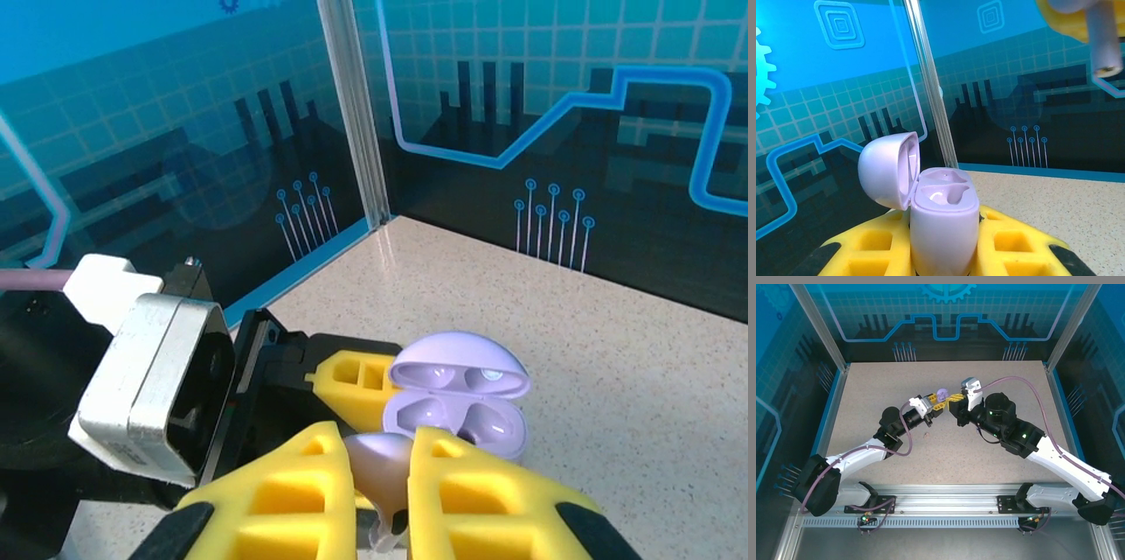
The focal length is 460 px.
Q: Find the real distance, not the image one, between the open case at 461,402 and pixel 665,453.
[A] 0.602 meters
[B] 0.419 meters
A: B
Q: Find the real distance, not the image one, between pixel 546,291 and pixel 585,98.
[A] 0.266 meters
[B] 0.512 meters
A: A
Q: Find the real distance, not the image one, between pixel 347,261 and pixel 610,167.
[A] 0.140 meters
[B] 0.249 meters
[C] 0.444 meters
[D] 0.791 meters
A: C
